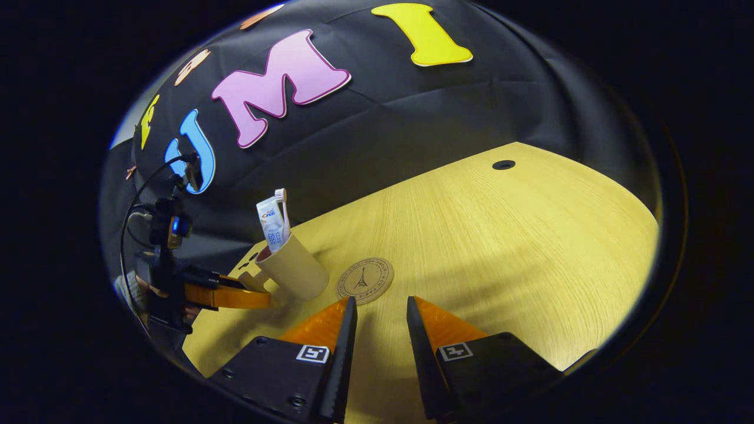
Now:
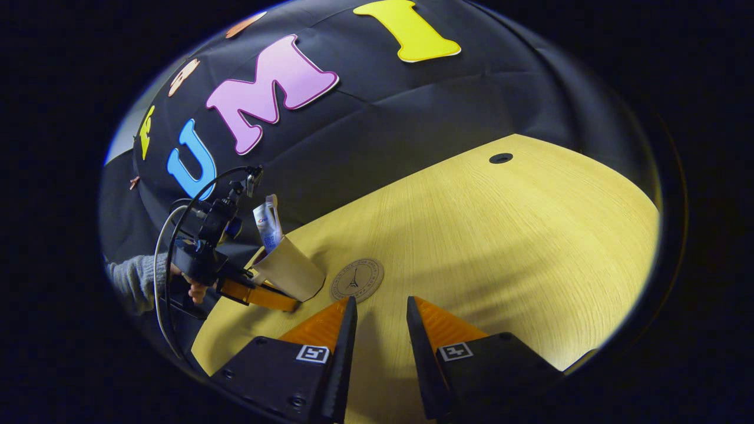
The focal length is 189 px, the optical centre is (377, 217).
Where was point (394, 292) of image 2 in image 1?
[405, 291]
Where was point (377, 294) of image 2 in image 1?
[388, 293]
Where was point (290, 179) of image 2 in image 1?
[292, 176]
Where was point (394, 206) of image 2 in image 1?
[399, 207]
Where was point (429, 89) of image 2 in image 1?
[438, 93]
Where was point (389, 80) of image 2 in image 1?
[400, 82]
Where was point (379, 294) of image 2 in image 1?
[390, 293]
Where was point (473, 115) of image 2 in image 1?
[478, 122]
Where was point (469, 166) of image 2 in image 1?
[472, 171]
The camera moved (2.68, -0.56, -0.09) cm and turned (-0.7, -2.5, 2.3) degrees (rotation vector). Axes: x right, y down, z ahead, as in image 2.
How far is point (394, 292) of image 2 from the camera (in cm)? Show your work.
Match in image 1: (405, 291)
Lens distortion: too large to triangulate
Depth by eye ≈ 20.3 cm
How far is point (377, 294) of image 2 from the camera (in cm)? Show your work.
Match in image 1: (388, 293)
Lens distortion: too large to triangulate
Depth by eye ≈ 21.4 cm
